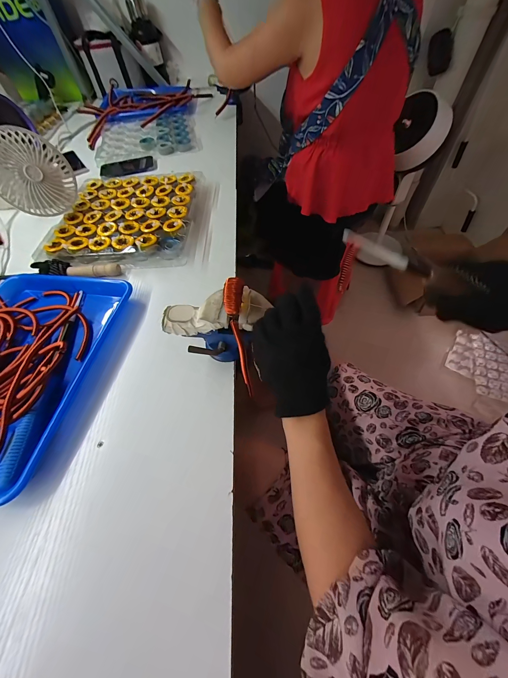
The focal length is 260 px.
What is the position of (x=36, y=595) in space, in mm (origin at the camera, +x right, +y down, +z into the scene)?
(-214, 252, 256)

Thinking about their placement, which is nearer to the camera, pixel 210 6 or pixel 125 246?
pixel 125 246

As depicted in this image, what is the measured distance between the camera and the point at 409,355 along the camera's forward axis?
55.22 inches

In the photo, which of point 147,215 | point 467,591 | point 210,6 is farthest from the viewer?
point 210,6

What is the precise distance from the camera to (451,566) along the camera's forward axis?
0.629 feet

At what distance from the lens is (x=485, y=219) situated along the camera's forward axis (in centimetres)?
153.8

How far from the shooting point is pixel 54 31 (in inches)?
36.11

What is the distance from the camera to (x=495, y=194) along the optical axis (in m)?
1.477

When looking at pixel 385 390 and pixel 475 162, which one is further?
pixel 475 162

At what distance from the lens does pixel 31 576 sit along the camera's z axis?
264mm

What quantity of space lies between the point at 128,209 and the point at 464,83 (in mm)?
1603

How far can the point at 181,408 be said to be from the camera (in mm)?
458

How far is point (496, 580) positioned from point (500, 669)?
5.7cm

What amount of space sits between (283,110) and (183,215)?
59.7 centimetres

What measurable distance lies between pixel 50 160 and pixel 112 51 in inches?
34.47

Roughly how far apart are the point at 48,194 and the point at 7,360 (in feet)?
1.120

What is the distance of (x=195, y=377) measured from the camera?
0.505 metres

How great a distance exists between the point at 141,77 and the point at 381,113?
3.077 feet

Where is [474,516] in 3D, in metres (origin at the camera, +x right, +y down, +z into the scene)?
(0.153, 0.122, 0.180)

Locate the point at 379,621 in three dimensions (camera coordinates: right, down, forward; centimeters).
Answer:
(8.6, 19.4, 17.9)

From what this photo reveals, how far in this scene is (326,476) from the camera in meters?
0.258

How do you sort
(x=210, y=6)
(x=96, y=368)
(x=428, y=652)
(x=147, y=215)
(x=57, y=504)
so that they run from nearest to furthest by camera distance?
(x=428, y=652) < (x=57, y=504) < (x=96, y=368) < (x=147, y=215) < (x=210, y=6)

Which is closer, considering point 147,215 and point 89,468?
point 89,468
